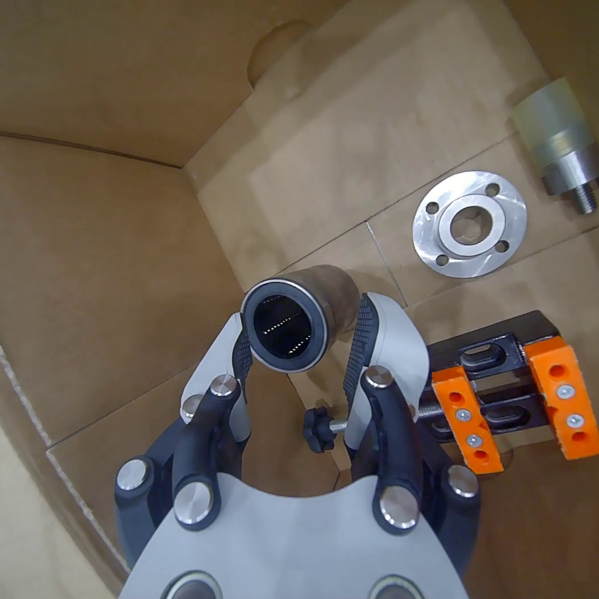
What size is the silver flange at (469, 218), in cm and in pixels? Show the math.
Actual span ≈ 5.9 cm
Edge pixels: (469, 171), (469, 277)
Span in pixels = 277 − 171 = 106 px
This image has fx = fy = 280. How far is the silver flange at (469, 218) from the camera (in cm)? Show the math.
Depth = focal length × actual span ÷ span in pixels = 280 × 5.9 ÷ 106 = 15.6 cm
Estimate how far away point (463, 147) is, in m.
0.146
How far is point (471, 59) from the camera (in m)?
0.136
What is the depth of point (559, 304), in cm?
14.9
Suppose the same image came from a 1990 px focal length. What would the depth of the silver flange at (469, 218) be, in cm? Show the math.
Depth = focal length × actual span ÷ span in pixels = 1990 × 5.9 ÷ 106 = 110.8 cm
